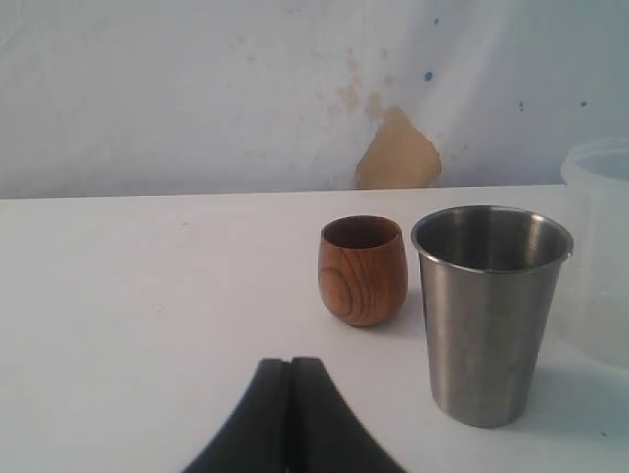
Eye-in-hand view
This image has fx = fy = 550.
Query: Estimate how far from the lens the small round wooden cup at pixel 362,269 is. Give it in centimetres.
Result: 42.1 centimetres
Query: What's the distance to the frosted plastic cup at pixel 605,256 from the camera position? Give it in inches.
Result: 14.4 inches
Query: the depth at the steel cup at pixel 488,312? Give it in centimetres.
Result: 30.4 centimetres
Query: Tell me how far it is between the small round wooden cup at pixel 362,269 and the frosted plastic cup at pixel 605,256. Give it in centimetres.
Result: 16.1 centimetres
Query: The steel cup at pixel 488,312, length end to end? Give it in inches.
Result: 5.4 inches
